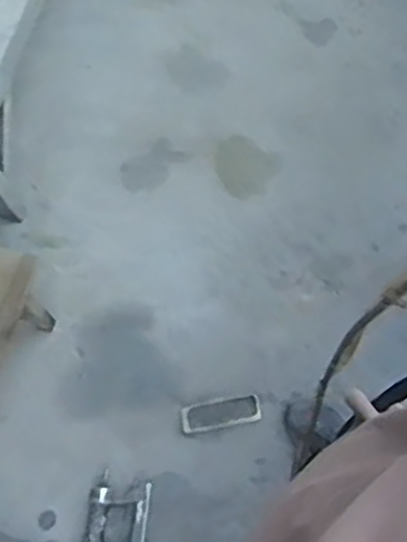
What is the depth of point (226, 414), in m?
1.59
